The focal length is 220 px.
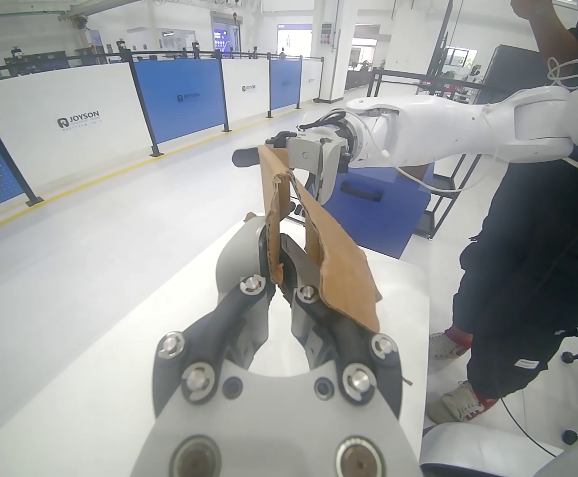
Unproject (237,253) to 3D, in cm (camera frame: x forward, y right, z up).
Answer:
(10.3, -2.1, -0.7)

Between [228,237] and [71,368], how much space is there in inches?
18.00

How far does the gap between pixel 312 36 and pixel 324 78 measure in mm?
980

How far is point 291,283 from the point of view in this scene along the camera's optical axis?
4.04 inches

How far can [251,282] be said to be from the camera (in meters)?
0.09

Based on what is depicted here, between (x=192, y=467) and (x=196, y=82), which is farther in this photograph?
(x=196, y=82)

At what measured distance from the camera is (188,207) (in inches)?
79.56

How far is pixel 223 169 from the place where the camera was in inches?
105.86

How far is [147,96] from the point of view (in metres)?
2.58

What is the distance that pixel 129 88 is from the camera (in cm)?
238.1

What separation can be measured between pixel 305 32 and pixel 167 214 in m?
6.23

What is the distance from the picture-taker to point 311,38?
17.085 feet

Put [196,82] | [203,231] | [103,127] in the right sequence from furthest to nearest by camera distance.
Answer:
[196,82], [103,127], [203,231]

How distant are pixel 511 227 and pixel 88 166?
348.9cm

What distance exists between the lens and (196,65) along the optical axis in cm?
291.6

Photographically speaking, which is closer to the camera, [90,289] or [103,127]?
[90,289]

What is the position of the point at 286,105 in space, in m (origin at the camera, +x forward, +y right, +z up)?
(4.924, 0.119, 3.066)

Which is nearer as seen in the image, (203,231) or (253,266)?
(253,266)

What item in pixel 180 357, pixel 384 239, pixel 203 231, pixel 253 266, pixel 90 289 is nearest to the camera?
pixel 180 357

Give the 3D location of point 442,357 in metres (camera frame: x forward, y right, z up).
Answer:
(0.997, 0.781, -0.574)

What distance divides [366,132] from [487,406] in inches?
44.17

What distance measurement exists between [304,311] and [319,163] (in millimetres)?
211

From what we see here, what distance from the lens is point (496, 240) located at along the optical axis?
605mm
